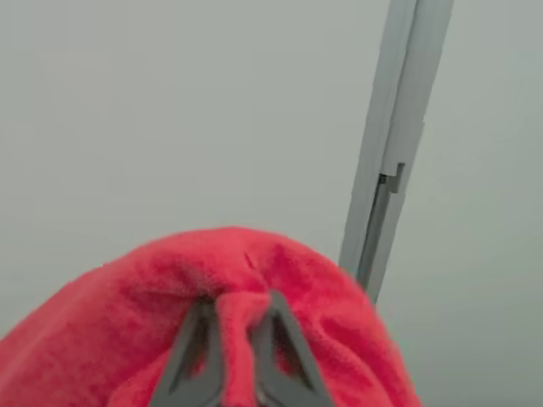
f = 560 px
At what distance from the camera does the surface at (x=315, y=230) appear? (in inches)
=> 24.2
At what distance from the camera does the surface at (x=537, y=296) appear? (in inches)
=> 29.2
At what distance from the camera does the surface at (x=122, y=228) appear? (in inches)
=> 21.4
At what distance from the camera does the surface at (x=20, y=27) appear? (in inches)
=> 18.1
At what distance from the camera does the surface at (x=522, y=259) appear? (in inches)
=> 28.1
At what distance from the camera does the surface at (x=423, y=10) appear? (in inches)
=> 22.3
